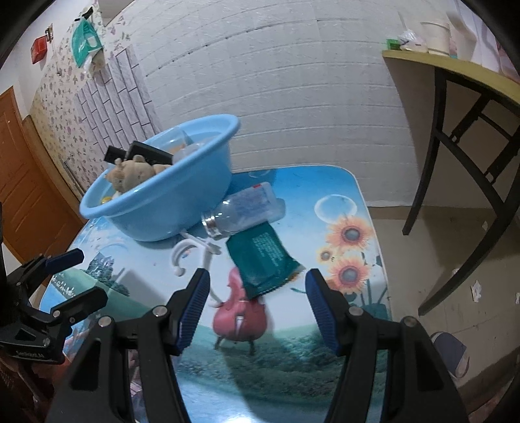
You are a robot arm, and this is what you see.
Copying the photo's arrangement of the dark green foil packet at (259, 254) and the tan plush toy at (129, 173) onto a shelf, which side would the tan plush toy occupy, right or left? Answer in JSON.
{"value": "left"}
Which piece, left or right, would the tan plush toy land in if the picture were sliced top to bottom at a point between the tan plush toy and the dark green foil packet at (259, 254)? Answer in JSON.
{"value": "left"}
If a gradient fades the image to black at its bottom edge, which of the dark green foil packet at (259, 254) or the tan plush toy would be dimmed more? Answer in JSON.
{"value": "the dark green foil packet"}
